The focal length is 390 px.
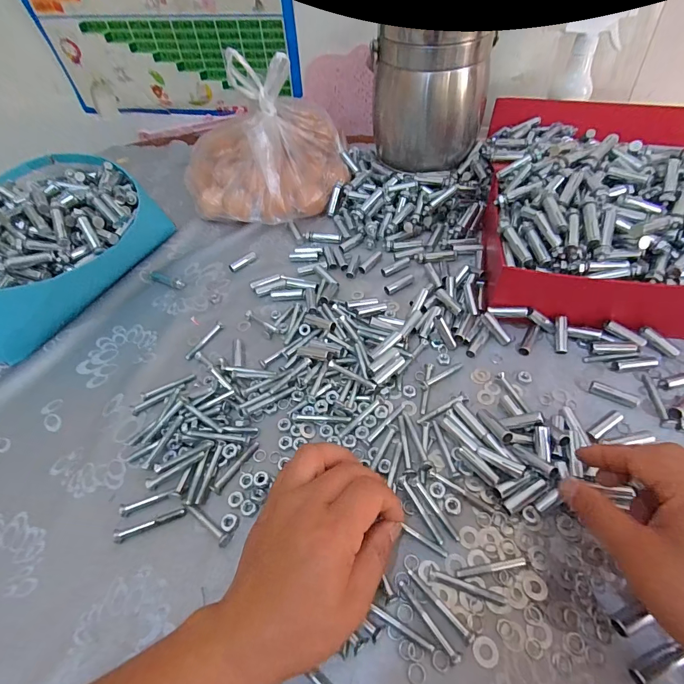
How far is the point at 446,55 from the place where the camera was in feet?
1.621

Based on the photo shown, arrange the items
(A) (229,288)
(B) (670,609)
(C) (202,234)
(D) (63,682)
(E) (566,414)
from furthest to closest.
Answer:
(C) (202,234)
(A) (229,288)
(E) (566,414)
(D) (63,682)
(B) (670,609)

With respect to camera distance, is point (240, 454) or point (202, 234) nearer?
point (240, 454)

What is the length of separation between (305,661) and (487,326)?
33.0cm

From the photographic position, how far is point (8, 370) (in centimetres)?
44.1

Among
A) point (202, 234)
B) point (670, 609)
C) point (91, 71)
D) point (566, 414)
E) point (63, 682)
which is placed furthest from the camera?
point (91, 71)

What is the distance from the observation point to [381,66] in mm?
524

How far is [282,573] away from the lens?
219mm

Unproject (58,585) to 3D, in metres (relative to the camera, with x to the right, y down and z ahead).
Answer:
(-0.223, 0.191, 0.306)

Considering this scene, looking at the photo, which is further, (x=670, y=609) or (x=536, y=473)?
(x=536, y=473)

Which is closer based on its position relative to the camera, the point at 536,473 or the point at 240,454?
the point at 536,473

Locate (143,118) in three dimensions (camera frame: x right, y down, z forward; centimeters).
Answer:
(-40.9, -46.0, 80.0)

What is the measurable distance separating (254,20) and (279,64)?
0.251 m

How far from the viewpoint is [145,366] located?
1.407ft

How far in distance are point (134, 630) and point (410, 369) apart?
0.311m

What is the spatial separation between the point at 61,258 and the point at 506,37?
28.19 inches

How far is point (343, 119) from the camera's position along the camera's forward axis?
2.413ft

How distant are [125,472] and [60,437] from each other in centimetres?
8.8

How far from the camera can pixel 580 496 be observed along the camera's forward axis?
0.874 feet

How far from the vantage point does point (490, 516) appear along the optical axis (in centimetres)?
31.2

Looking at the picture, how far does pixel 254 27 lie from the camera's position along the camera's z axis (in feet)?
2.119

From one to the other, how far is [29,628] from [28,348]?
0.943 feet

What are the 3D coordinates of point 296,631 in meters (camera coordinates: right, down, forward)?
(-0.025, 0.161, 0.215)
